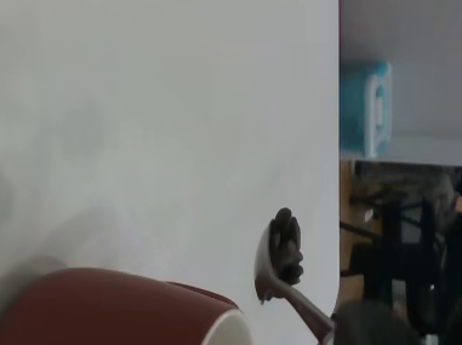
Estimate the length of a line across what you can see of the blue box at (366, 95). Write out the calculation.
Real size ≈ 19.3 cm
Edge pixels: (366, 61), (366, 159)
Size in pixels = 159 − 61 = 98 px
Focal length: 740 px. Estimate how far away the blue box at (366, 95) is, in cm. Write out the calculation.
Distance from the camera = focal length × real size / size in pixels = 740 × 19.3 / 98 = 145.7 cm
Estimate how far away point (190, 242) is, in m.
0.454
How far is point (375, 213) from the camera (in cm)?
422.9
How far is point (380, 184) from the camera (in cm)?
422.3
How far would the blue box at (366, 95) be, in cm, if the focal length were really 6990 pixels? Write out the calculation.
Distance from the camera = focal length × real size / size in pixels = 6990 × 19.3 / 98 = 1376.6 cm
